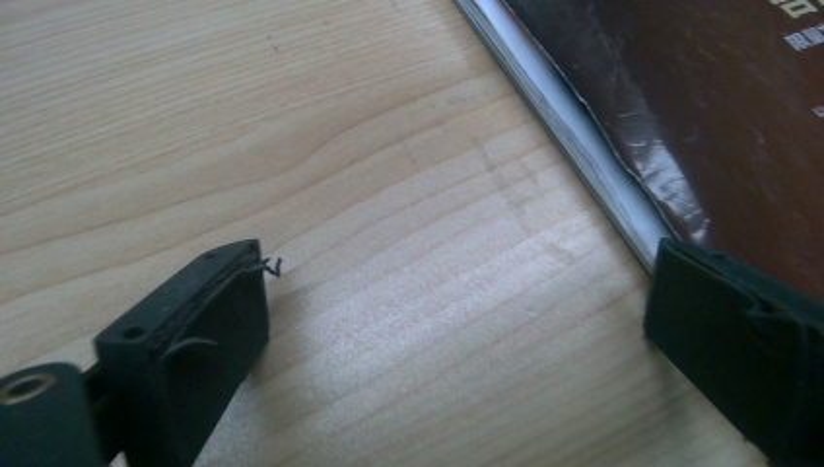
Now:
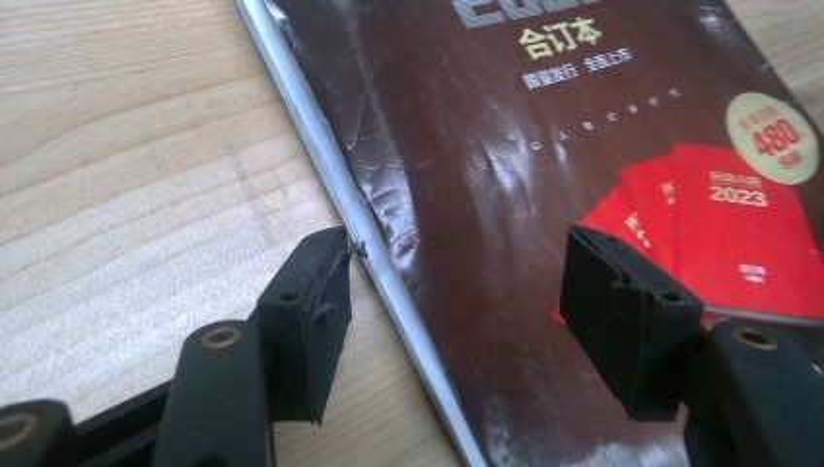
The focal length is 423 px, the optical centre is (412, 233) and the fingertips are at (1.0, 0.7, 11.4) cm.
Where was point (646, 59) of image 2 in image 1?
out of view
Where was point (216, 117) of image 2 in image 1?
[458, 113]
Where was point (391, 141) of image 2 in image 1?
[654, 116]
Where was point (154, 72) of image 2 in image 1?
[399, 79]
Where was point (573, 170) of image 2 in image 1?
out of view
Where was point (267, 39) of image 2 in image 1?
[504, 33]
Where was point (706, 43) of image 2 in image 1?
out of view
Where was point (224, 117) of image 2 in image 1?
[465, 113]
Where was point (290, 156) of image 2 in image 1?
[534, 145]
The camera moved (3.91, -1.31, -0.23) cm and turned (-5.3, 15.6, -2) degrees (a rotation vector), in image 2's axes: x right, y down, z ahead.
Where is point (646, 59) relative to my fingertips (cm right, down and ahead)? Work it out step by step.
In image 1: out of view, so can't triangulate
Estimated depth ~ 17.1 cm
Right of the camera = (x - centre x) * depth / focal length = (646 - 412) * 17.1 / 423 = 9.5 cm
Down from the camera = (y - centre y) * depth / focal length = (59 - 233) * 17.1 / 423 = -7.0 cm
Offset = (right, down, depth) - fingertips = (9.5, -7.0, 17.1) - (1.0, 0.7, 11.4) = (8.5, -7.7, 5.7) cm
Between the fingers? no
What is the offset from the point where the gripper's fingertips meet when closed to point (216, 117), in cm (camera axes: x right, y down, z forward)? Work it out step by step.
In image 1: (458, 113)
Lens distortion: small
Corrected for the turn = (458, 113) rotated by (5.3, -15.6, 2) degrees = (347, 68)
Disparity in x = 347 - 216 = 131 px
Pixels from centre = 347 - 412 = -65 px
Depth = (focal length * move right - pixels from centre * move ahead) / disparity = (423 * 3.91 - (-65) * (-0.23)) / 131 = (1653.93 - 14.95) / 131 = 1638.98 / 131 = 12.5 cm
Right of the camera = (x - centre x) * depth / focal length = (216 - 412) * 12.5 / 423 = -5.8 cm
Down from the camera = (y - centre y) * depth / focal length = (117 - 233) * 12.5 / 423 = -3.4 cm
Offset = (right, down, depth) - fingertips = (-5.8, -3.4, 12.5) - (1.0, 0.7, 11.4) = (-6.8, -4.1, 1.1) cm
Between the fingers? no
